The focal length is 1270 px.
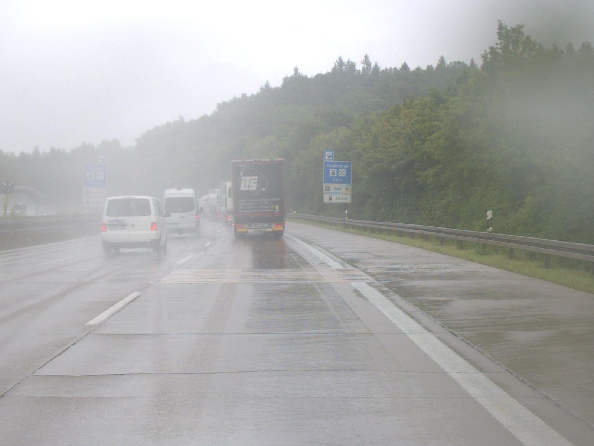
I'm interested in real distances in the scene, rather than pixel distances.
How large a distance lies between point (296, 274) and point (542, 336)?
4791 cm

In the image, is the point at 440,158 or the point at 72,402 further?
the point at 440,158

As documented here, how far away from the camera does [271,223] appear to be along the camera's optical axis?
62.5 m

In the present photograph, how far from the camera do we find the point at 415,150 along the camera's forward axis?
7816 centimetres

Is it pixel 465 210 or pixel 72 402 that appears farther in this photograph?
pixel 465 210

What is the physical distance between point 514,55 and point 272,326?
18090 mm

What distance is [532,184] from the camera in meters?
51.2

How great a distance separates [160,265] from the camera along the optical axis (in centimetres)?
3987

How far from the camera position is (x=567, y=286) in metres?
23.6

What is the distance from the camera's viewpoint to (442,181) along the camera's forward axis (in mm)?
70755

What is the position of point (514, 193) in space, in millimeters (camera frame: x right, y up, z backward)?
(8994, 1227, -52672)

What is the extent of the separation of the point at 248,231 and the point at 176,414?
53.1 metres

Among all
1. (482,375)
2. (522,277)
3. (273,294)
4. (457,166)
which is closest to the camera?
(482,375)

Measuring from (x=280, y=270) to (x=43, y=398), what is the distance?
52.4 metres

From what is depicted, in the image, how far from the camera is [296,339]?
204 ft

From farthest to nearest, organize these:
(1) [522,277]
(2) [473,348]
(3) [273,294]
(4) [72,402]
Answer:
(3) [273,294]
(1) [522,277]
(2) [473,348]
(4) [72,402]

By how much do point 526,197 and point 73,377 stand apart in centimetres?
4167

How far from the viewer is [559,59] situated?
68.2m

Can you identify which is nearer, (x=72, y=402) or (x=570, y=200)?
(x=72, y=402)

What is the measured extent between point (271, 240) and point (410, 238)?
465 inches

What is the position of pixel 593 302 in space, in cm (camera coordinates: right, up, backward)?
(442, -118, -1902)

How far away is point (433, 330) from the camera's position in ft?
50.9

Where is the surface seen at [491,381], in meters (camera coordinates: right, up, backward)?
(1.69, -1.36, -11.07)
